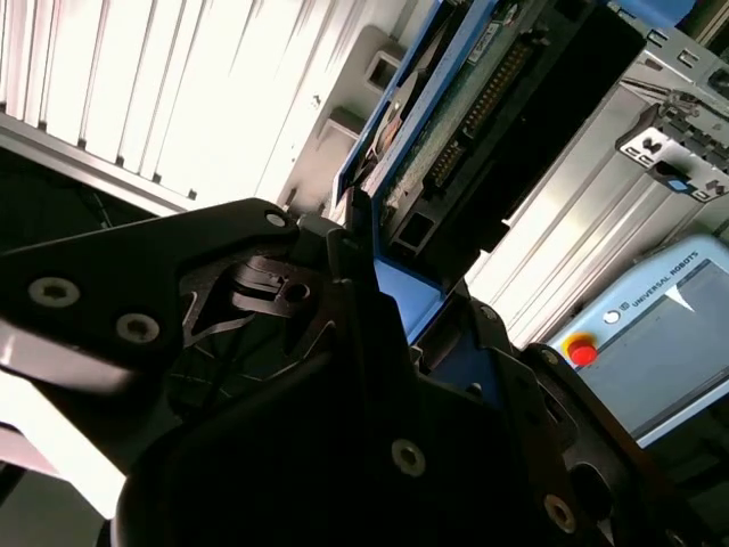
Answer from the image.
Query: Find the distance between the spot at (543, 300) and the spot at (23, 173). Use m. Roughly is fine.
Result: 1.54 meters.
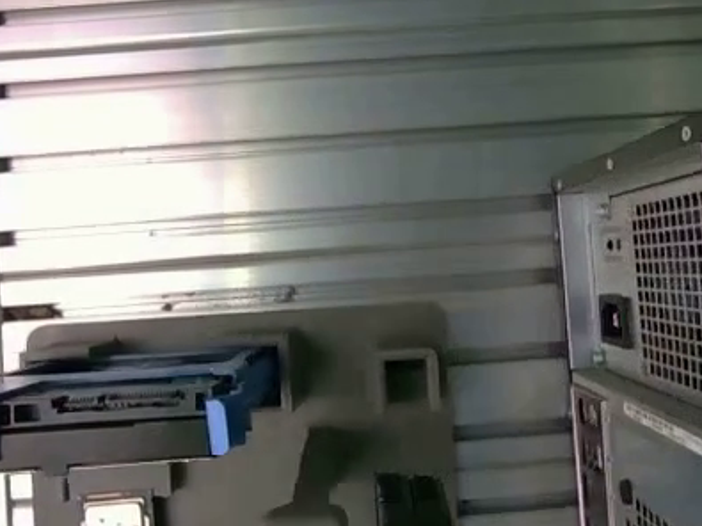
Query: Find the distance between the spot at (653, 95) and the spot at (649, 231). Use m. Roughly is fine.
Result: 0.12 meters.
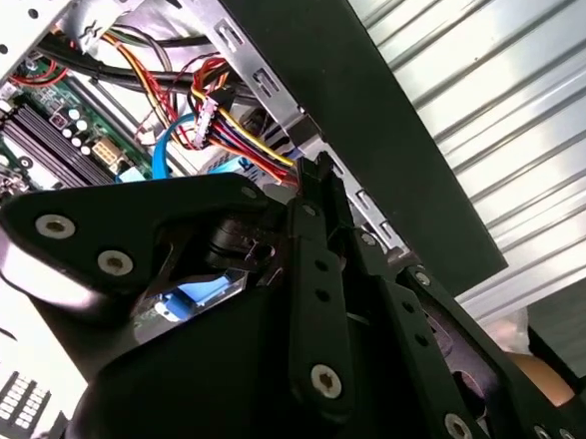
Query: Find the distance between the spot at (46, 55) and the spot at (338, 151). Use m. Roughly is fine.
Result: 0.19 meters.
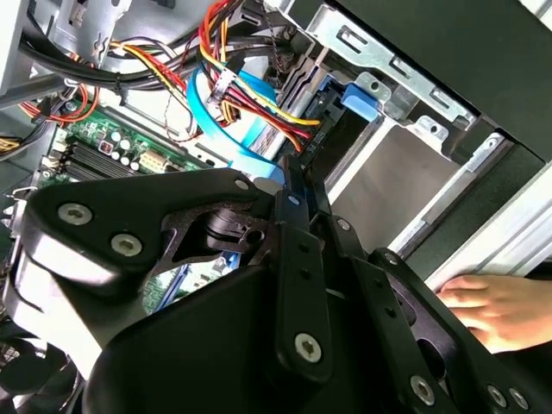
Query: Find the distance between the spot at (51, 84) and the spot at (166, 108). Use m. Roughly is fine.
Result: 0.09 meters.
